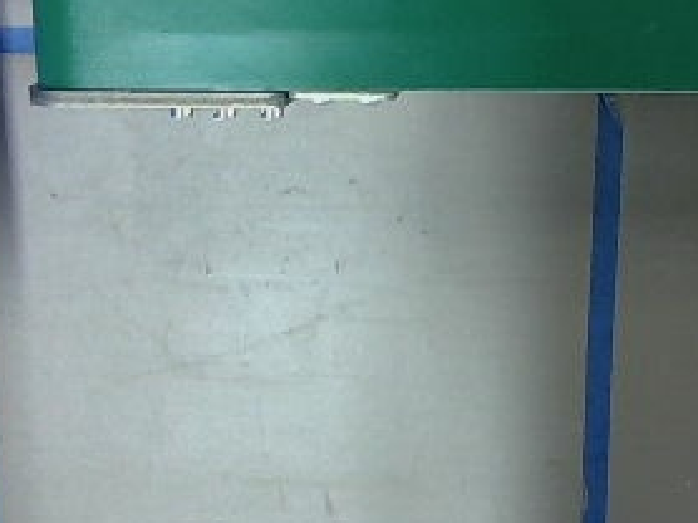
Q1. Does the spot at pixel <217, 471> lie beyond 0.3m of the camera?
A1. yes

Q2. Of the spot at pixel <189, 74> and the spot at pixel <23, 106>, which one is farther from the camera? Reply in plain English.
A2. For the spot at pixel <23, 106> versus the spot at pixel <189, 74>, the deeper object is the spot at pixel <23, 106>.

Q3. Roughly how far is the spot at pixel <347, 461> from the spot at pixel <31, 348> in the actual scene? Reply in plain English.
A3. Going straight from the spot at pixel <347, 461> to the spot at pixel <31, 348> covers 0.129m.

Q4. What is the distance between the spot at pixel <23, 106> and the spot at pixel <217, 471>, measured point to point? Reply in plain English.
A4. The vector from the spot at pixel <23, 106> to the spot at pixel <217, 471> has a length of 0.159m.

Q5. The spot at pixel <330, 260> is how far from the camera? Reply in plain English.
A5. The spot at pixel <330, 260> sits 0.450m from the camera.

